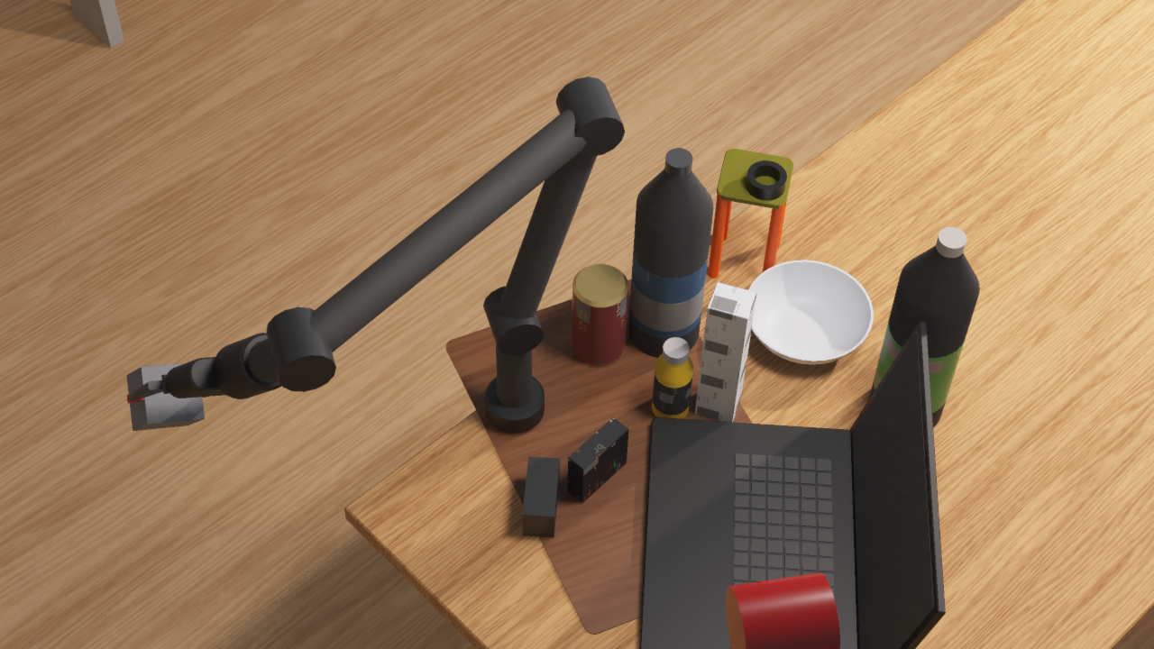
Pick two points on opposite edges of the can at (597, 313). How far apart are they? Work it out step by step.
Real span ≈ 6.4 cm
Edge pixels: (571, 313), (625, 315)
Span in the image = √((625 - 571)² + (315 - 313)²) = 54 px
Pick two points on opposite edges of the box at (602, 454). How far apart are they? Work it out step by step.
Real span ≈ 9.4 cm
Edge pixels: (567, 487), (627, 432)
Span in the image = √((627 - 567)² + (487 - 432)²) = 81 px
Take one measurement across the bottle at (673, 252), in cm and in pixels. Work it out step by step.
Real span ≈ 8.7 cm
Edge pixels: (633, 249), (708, 256)
Span in the image = √((708 - 633)² + (256 - 249)²) = 75 px
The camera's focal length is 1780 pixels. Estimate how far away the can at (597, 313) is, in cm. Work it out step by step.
Depth = focal length · real span / span in the image = 1780 · 6.4 / 54 = 211.0 cm
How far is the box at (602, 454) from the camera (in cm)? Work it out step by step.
Depth = focal length · real span / span in the image = 1780 · 9.4 / 81 = 206.6 cm
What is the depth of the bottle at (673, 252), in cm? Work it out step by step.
Depth = focal length · real span / span in the image = 1780 · 8.7 / 75 = 206.5 cm
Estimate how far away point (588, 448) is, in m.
2.012
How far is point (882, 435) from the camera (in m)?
1.985
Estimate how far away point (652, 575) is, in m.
1.982
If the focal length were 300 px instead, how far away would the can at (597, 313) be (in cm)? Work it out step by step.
Depth = focal length · real span / span in the image = 300 · 6.4 / 54 = 35.6 cm
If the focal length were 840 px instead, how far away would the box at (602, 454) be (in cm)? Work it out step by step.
Depth = focal length · real span / span in the image = 840 · 9.4 / 81 = 97.5 cm
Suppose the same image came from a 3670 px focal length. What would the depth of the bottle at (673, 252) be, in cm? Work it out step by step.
Depth = focal length · real span / span in the image = 3670 · 8.7 / 75 = 425.7 cm
